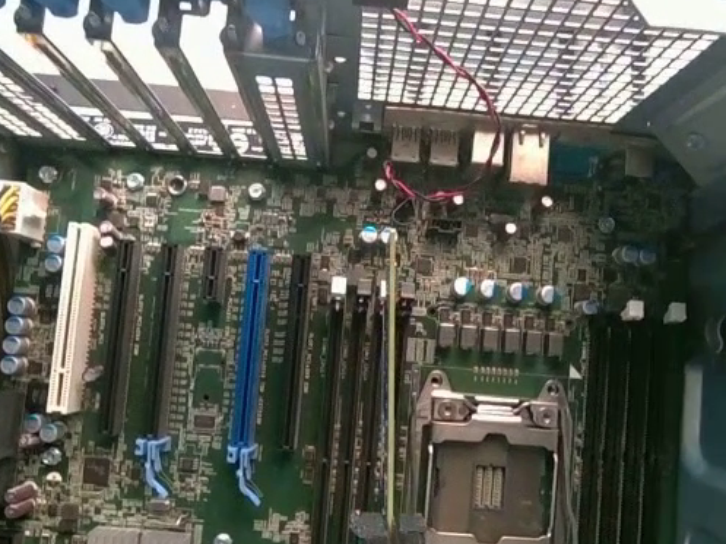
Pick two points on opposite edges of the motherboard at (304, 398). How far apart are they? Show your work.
True size ~ 26.2 cm
Opposite edges: (29, 403), (587, 393)
Apparent size = sqrt((587 - 29)**2 + (403 - 393)**2) = 558 px
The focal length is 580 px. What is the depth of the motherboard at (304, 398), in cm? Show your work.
Distance = focal length * true size / apparent size = 580 * 26.2 / 558 = 27.2 cm
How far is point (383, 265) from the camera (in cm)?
27.6
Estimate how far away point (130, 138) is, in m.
0.259
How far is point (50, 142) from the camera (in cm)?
26.9
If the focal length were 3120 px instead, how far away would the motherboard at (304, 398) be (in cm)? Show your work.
Distance = focal length * true size / apparent size = 3120 * 26.2 / 558 = 146.5 cm
